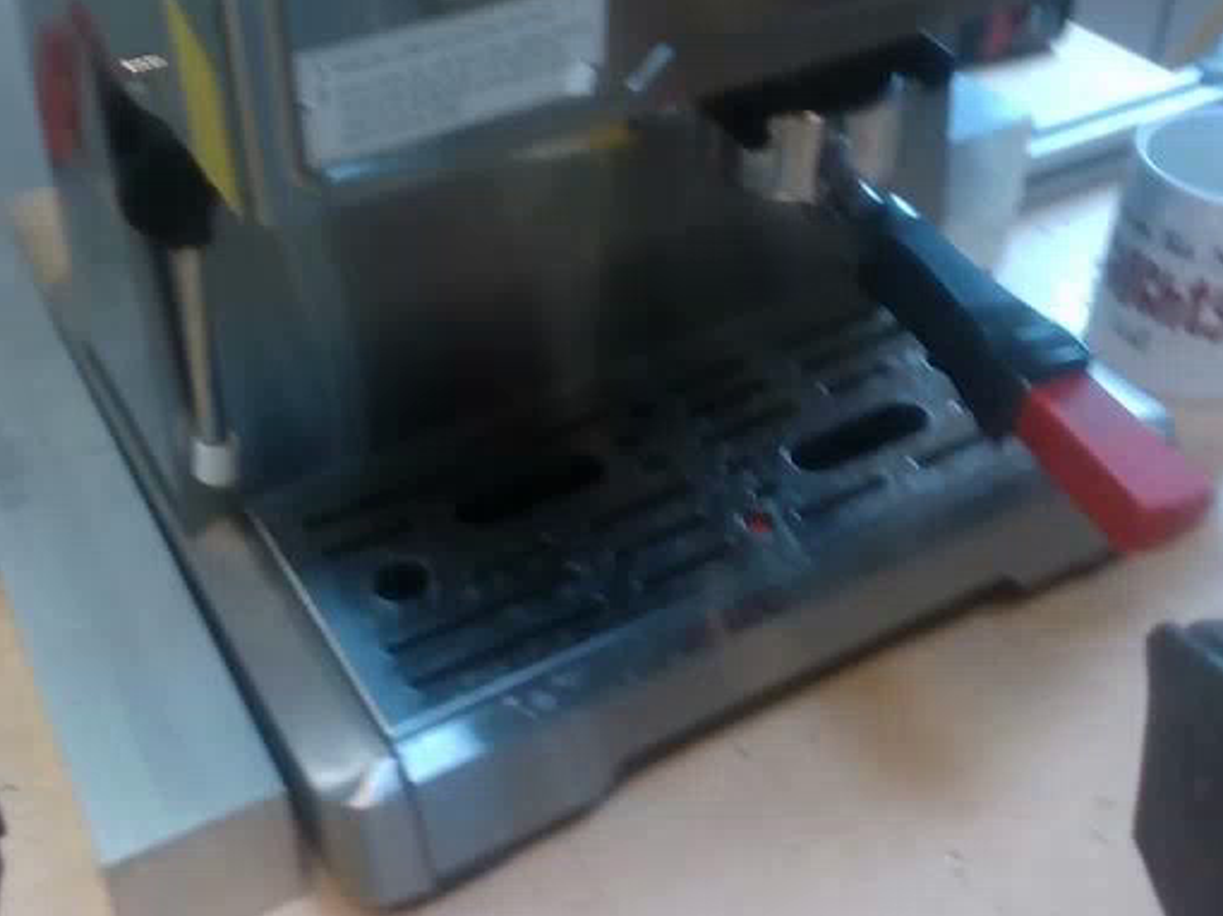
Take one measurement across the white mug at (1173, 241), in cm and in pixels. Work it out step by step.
Physical span: about 11.3 cm
Endpoints: (1173, 121), (1173, 399)
Span in pixels = 399 - 121 = 278 px
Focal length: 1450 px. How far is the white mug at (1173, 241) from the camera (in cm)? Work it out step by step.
Distance from the camera = focal length * physical span / span in pixels = 1450 * 11.3 / 278 = 58.9 cm
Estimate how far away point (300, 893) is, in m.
0.429
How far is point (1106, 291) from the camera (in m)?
0.613
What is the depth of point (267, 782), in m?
0.401
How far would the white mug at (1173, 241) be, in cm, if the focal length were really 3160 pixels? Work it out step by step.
Distance from the camera = focal length * physical span / span in pixels = 3160 * 11.3 / 278 = 128.4 cm
